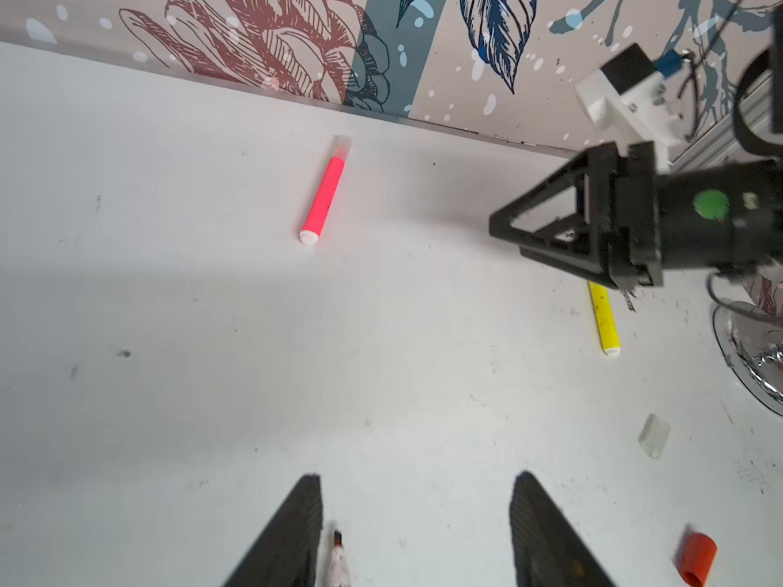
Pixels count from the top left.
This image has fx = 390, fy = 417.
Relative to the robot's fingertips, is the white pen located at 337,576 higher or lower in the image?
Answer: Lower.
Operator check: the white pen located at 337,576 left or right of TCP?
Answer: Left.
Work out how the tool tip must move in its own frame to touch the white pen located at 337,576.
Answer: 42 mm to the left / 147 mm down / 55 mm forward.
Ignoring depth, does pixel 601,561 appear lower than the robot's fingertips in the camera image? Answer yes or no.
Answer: Yes.
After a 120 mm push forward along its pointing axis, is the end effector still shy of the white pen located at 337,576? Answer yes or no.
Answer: No.
